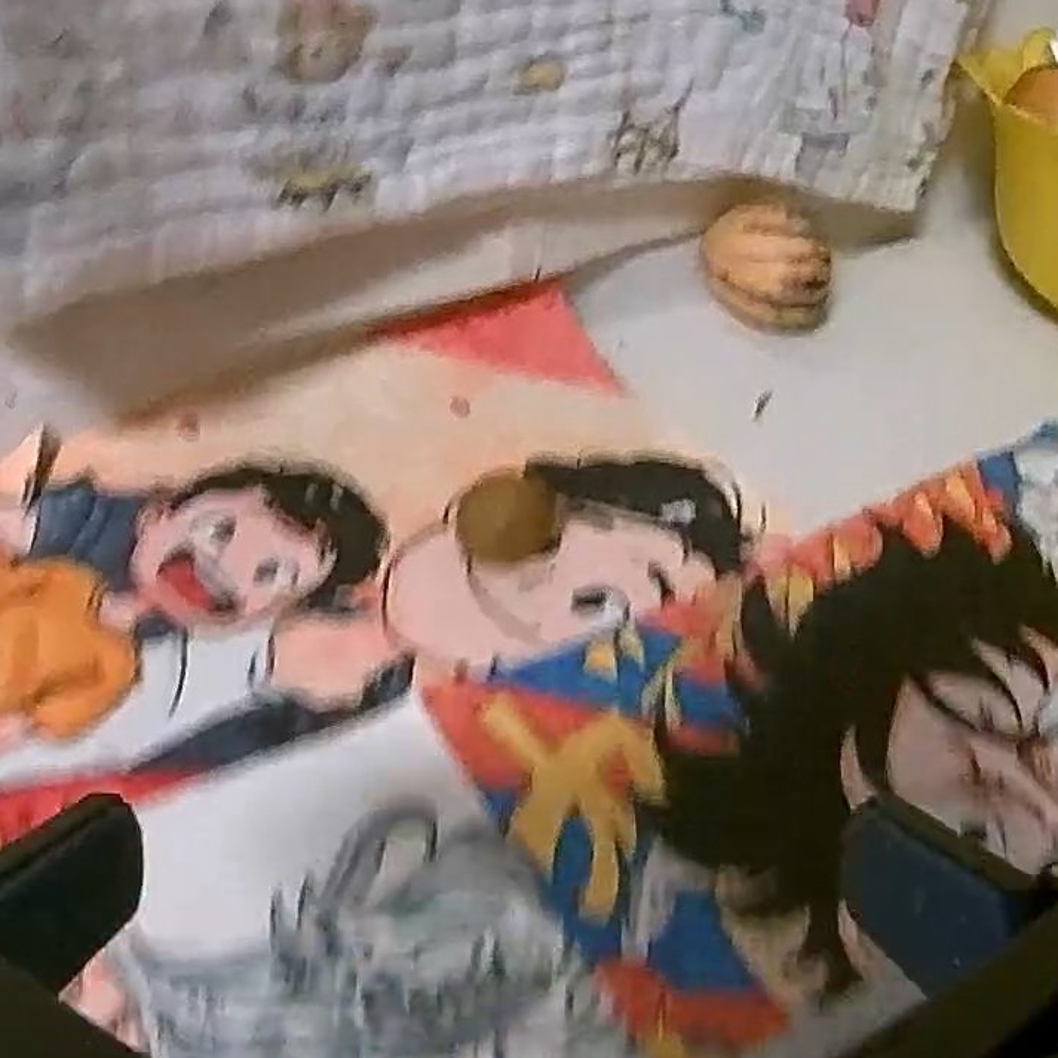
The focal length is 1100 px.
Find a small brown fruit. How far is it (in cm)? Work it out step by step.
Pixel: (506, 515)
Edge pixels: (455, 526), (559, 513)
Size in the image = √((559 - 455)² + (526 - 513)²) = 105 px
True size ≈ 3.1 cm
Distance from the camera = focal length · true size / size in the image = 1100 · 3.1 / 105 = 32.5 cm
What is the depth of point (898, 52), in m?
0.39
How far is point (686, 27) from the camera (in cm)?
34.9
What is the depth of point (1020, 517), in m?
0.34
